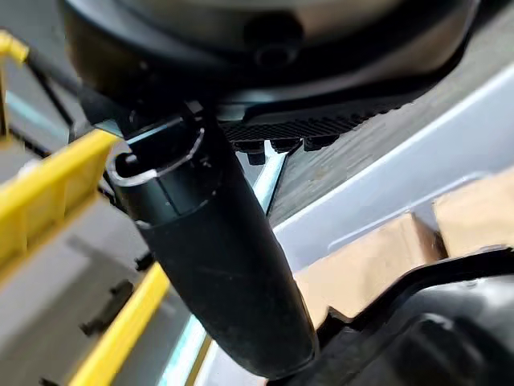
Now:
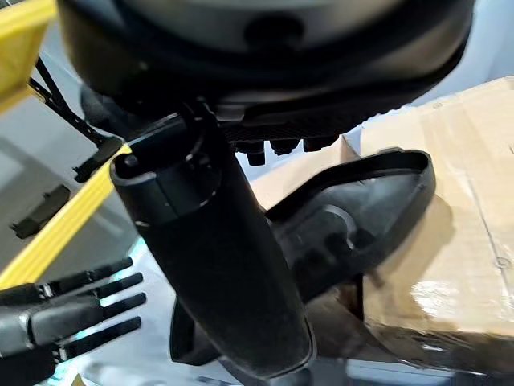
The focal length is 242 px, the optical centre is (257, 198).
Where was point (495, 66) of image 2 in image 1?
out of view
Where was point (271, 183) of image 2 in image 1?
[341, 270]
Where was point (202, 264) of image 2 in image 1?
on the gripper
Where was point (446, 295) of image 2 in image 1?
out of view
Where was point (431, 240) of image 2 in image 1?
out of view
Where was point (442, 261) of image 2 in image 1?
out of view
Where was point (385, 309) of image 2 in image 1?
out of view
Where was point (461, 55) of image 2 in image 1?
on the gripper
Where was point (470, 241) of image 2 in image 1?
out of view
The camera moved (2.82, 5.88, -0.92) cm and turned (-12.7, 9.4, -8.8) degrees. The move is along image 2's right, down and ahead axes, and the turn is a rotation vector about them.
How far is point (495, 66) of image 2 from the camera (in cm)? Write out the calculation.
In image 1: out of view, so can't triangulate
Depth ≈ 27.0 cm
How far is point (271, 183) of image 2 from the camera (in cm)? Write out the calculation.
In image 1: (341, 270)
Lens distortion: small
Without the rotation = (341, 270) rotated by (12.7, -9.4, 8.8) degrees = (289, 221)
Shift in y = 221 - 183 = 38 px
Pixels from centre = 221 - 198 = 23 px
Depth = (focal length · move down - pixels from centre · move ahead) / shift = (242 · 5.88 - 23 · (-0.92)) / 38 = (1422.96 - (-21.16)) / 38 = 1444.12 / 38 = 38.0 cm
